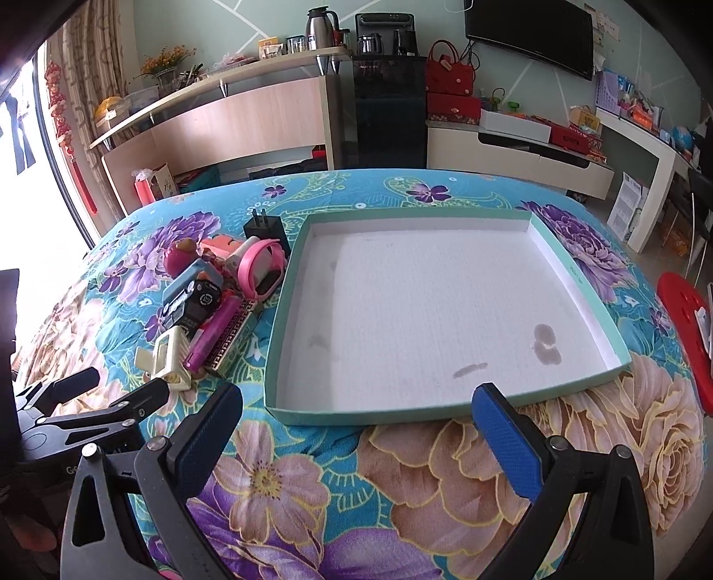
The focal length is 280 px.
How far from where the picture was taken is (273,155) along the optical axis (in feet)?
4.879

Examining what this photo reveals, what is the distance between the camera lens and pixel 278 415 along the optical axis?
16.0 centimetres

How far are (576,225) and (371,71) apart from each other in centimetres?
107.4

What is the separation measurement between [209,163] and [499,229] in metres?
1.698

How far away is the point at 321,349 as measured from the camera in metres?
0.215

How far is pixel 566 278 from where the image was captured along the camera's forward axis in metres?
0.233

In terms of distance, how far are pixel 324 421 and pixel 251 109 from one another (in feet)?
5.182

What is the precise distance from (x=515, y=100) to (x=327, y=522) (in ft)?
6.445

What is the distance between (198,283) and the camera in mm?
208

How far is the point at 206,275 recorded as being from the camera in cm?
22.0

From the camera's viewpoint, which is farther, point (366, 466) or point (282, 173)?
point (282, 173)

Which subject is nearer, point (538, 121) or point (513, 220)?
point (513, 220)

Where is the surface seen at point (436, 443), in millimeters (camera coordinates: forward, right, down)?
(158, 53, 89)

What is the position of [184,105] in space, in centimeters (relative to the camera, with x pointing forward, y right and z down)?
(116.1, -112.7, -132.7)

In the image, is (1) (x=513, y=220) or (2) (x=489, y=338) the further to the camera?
(1) (x=513, y=220)

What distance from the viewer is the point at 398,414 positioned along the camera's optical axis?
6.03 inches

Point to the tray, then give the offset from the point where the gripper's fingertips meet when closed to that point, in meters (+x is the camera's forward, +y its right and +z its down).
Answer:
(575, 277), offset (0.089, 0.231, -0.068)

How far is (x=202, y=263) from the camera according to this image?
0.728ft
